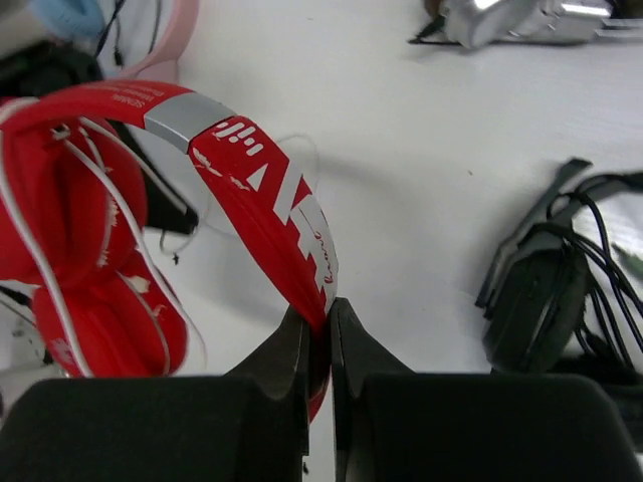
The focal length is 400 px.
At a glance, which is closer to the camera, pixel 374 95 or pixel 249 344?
pixel 374 95

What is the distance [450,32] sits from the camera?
10.57 inches

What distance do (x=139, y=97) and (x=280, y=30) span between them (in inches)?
12.50

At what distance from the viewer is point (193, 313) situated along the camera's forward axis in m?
0.436

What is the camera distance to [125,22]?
450 millimetres

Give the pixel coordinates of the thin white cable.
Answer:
[45, 264]

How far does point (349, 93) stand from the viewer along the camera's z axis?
343 millimetres

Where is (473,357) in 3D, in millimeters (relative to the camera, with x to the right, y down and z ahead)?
(115, 89, 313)

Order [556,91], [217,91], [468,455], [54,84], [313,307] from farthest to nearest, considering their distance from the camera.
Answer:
[217,91] > [556,91] > [54,84] > [313,307] > [468,455]

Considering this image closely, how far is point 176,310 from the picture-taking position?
21.6 centimetres

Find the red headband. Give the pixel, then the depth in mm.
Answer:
(263, 191), 98 mm

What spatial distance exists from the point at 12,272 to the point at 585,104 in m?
0.344

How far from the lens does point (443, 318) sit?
321 millimetres

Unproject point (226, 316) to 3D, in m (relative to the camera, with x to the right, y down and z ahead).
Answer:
(-0.108, 0.075, 0.417)

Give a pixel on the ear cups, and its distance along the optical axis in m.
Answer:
(85, 301), 0.184 m

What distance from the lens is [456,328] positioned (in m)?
0.318

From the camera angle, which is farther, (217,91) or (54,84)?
(217,91)

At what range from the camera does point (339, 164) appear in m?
0.351

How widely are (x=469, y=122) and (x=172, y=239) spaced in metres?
0.329

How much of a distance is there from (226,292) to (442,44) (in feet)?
1.000
